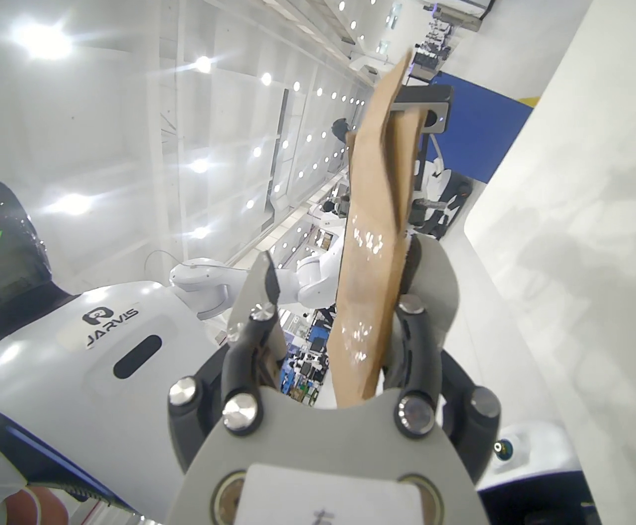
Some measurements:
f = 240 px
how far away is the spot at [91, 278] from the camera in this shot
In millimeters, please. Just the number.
3244

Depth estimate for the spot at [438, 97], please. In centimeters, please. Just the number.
22.3

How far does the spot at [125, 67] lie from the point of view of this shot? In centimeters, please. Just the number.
284.3

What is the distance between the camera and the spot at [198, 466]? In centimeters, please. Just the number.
5.1

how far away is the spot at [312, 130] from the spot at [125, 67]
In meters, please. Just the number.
4.798

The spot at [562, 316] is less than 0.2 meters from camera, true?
No.

